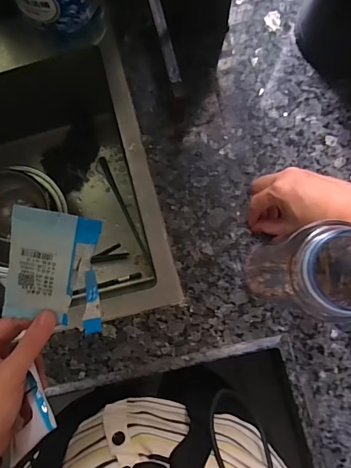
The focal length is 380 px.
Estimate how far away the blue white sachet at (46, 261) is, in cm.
30.3
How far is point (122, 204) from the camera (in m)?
0.70
